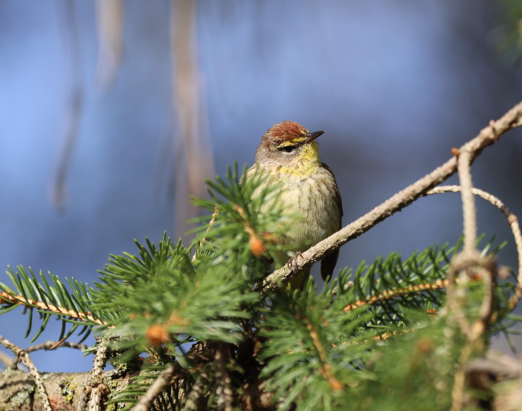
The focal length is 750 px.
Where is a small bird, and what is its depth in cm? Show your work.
Pixel: (299, 190)
Endpoints: (282, 122), (324, 279)
Apparent size = √((324 - 282)² + (279 - 122)²) = 163 px
Real size ≈ 9.5 cm
Depth = focal length · real size / apparent size = 750 · 9.5 / 163 = 43.7 cm
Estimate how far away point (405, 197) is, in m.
0.254
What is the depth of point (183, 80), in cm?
33.6
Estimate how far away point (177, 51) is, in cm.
33.6
